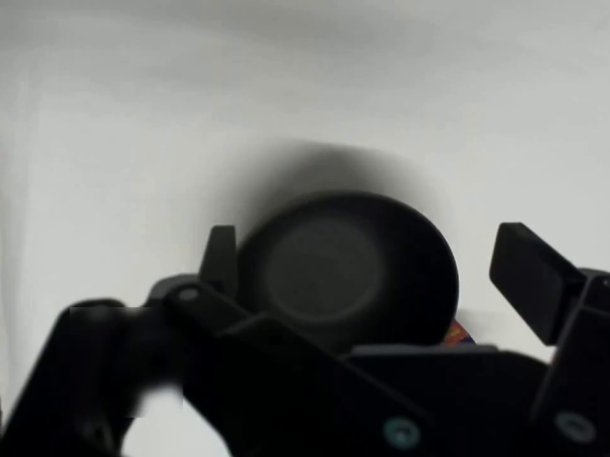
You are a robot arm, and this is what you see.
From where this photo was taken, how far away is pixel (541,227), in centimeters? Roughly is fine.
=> 41 centimeters
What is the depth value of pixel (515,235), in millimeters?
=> 146 millimeters
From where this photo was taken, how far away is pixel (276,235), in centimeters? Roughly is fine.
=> 38 centimeters
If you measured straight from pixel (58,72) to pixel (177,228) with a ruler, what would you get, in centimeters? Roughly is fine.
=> 15 centimeters
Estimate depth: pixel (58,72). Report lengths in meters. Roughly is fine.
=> 0.36 meters
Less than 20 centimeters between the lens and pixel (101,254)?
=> no
